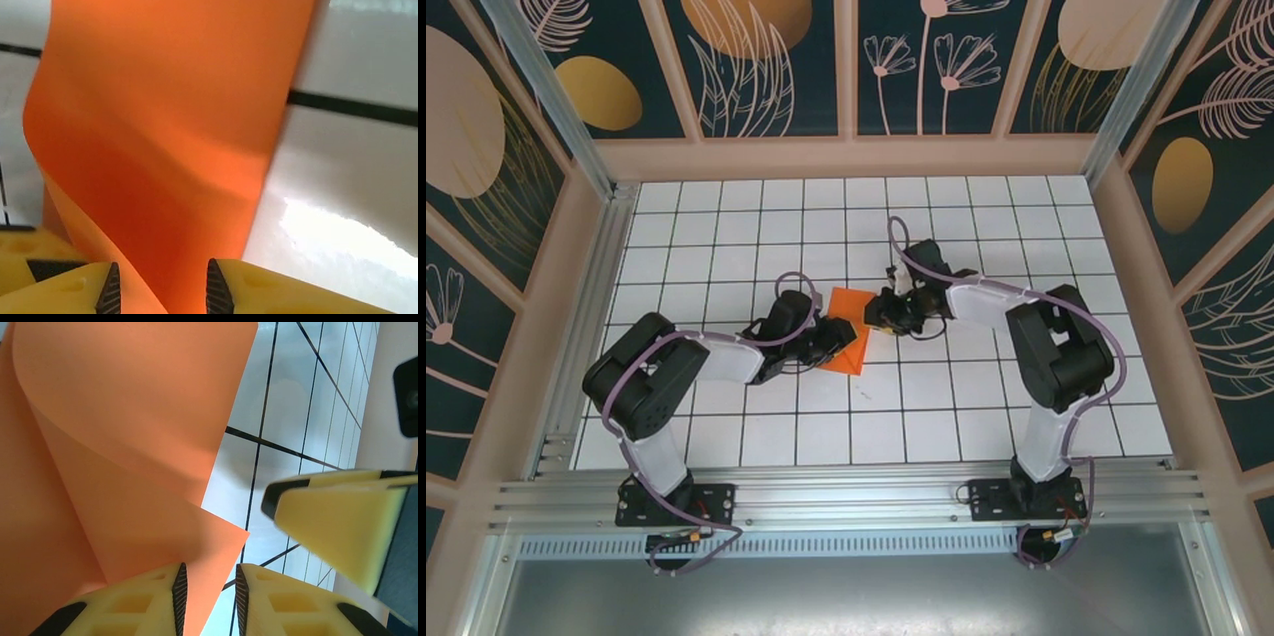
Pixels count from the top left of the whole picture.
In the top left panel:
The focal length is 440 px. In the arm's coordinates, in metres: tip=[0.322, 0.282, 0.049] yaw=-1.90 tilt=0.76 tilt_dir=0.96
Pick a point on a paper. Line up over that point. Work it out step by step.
Paper: at (177, 51)
Spot straight below the gripper: (254, 219)
Gap right in the picture: about -0.025 m
Gap up in the picture: about 0.044 m
Picture right, in the arm's axes = (cos(yaw), sin(yaw)) = (cos(-1.90), sin(-1.90)) = (-0.323, -0.946)
Picture up, in the arm's axes = (-sin(yaw), cos(yaw)) = (0.946, -0.323)
Move = gap right * picture right + gap up * picture up = -0.025 * (-0.323, -0.946) + 0.044 * (0.946, -0.323) = (0.050, 0.009) m
Goal = tip + move = (0.322, 0.282) + (0.050, 0.009) = (0.372, 0.291) m
Length of the move = sqrt(0.050^2 + 0.009^2) = 0.051 m
Lined up to begin with (within 0.02 m)? 0.051 >= 0.02, so no
